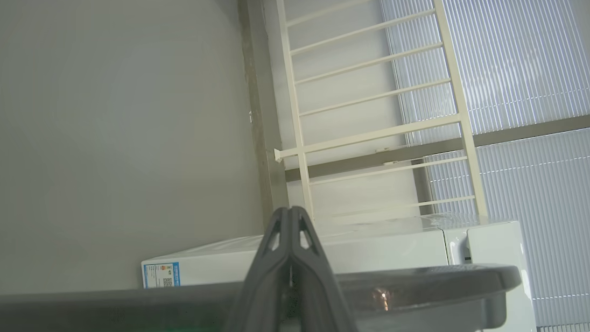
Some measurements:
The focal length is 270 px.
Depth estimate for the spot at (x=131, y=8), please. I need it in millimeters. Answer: 738 mm
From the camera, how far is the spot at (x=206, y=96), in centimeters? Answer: 99 cm
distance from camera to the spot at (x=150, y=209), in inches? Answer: 27 in
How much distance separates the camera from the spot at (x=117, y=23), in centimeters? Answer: 69 cm
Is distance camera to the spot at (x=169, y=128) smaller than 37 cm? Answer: no
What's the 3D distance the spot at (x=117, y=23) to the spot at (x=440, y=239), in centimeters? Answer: 92 cm
